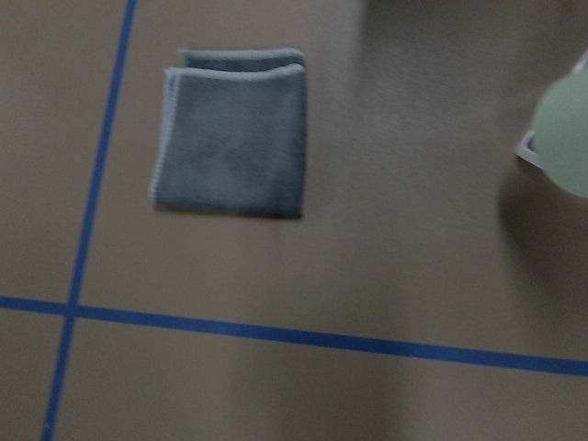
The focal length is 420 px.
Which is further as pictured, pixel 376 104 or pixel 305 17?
pixel 305 17

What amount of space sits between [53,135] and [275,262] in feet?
0.768

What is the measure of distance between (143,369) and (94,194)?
0.153 meters

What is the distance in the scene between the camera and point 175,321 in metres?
0.335

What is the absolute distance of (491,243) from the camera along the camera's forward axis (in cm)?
30.5

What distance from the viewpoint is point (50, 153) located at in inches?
14.88

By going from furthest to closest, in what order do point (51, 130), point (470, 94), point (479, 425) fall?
point (51, 130), point (470, 94), point (479, 425)

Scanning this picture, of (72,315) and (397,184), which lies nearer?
(397,184)

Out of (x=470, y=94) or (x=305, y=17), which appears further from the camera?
(x=305, y=17)

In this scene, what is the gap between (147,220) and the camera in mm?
352

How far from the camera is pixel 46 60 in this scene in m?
0.395

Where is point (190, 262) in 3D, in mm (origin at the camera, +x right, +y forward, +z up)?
(-84, 341, -35)

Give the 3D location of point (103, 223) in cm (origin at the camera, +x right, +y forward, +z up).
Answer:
(-16.2, 35.9, -0.4)

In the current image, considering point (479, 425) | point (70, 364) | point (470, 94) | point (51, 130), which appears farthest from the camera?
point (51, 130)

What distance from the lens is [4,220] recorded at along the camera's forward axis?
37.6 centimetres

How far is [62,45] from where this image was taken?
15.50 inches

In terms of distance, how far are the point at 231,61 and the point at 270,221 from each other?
14.1 centimetres

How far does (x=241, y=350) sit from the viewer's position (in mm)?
324

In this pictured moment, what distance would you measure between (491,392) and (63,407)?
1.070 feet

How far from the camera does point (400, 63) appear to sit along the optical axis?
13.24 inches

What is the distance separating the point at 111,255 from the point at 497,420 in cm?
31.6

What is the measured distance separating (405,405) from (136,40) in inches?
14.73

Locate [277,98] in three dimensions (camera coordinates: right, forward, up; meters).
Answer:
(-0.014, 0.339, 0.096)
